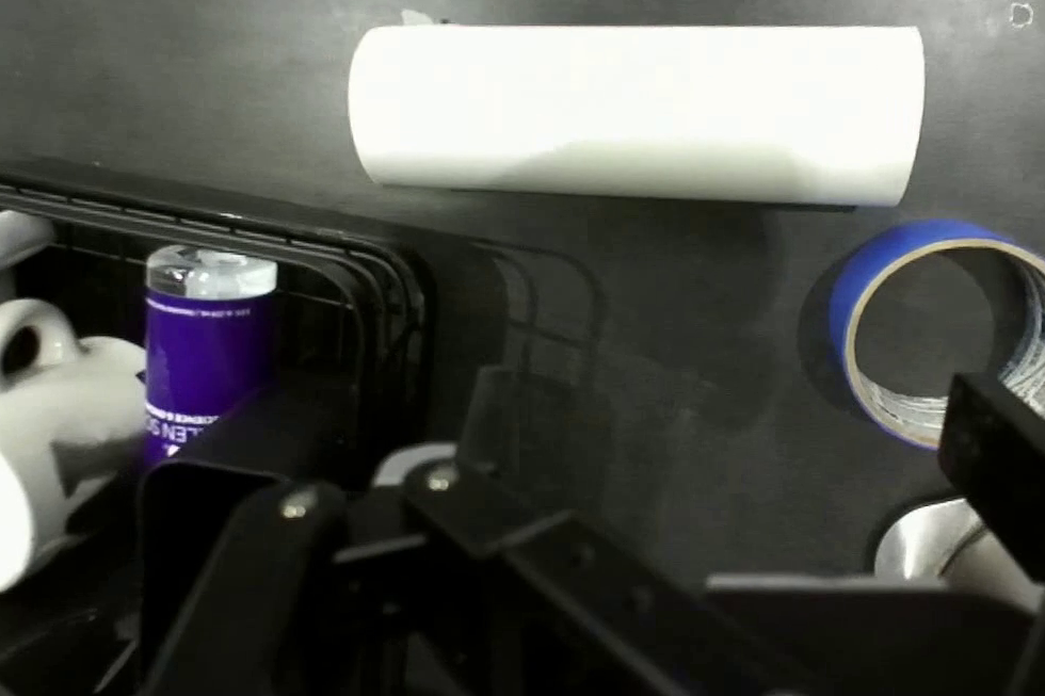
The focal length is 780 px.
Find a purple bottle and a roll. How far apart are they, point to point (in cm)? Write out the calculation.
Purple bottle: pixel (210, 287), depth ~ 30.5 cm
Roll: pixel (712, 113), depth ~ 27.4 cm
Gap across the image ~ 20.0 cm
Depth gap = 30.5 - 27.4 = 3.1 cm
Straight-line distance = sqrt(gap across the image**2 + depth gap**2) = sqrt(20.0**2 + 3.1**2) = 20.2 cm
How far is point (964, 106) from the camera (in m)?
0.325
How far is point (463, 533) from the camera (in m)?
0.100
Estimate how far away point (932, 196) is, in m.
0.336
